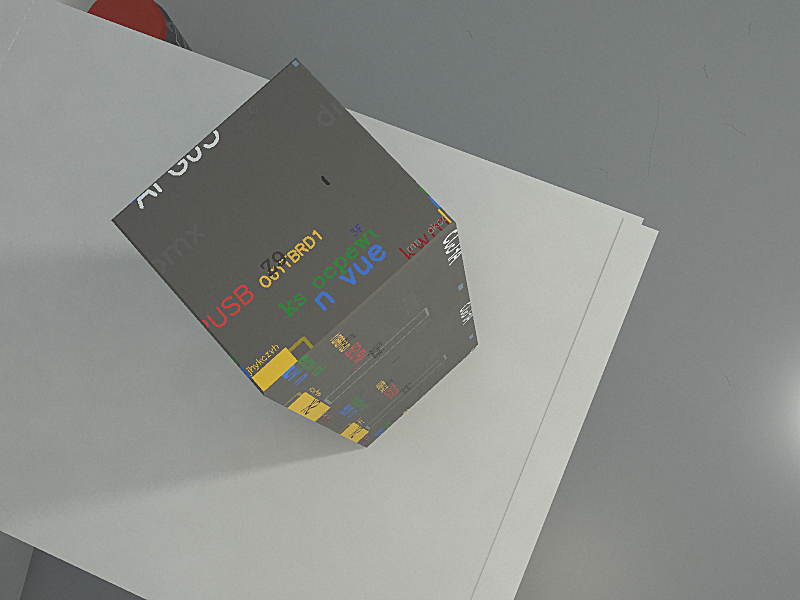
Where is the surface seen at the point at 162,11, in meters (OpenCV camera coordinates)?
(-0.172, -0.208, 0.774)

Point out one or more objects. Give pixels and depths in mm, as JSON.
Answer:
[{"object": "box", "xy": [311, 258], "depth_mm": 298}]

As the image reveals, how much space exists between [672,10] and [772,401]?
321 millimetres

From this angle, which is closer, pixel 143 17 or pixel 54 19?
pixel 54 19

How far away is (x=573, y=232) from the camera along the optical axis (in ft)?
1.68

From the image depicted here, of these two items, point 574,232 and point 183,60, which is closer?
point 574,232

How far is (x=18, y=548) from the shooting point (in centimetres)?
79.9

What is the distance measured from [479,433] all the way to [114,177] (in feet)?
0.73

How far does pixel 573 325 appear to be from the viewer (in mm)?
503

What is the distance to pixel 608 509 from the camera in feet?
2.59

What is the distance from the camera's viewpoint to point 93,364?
52.3cm

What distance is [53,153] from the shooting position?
1.798ft

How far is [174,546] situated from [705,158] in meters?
0.53

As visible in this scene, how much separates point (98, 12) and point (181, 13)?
15.6cm

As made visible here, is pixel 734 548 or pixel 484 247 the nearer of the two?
pixel 484 247

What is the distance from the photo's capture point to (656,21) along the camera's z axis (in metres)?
0.86

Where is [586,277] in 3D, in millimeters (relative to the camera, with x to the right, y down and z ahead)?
(88, -11, 507)

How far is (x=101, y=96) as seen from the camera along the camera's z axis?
1.810 ft
